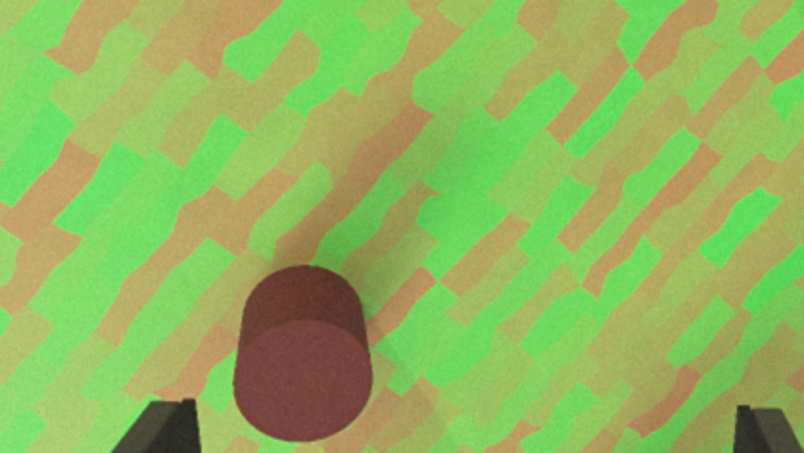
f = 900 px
[request] Estimate the straight-line distance from the gripper tips to the cylinder at (302, 356).
(a) 11.7 centimetres
(b) 7.4 centimetres
[reply] b
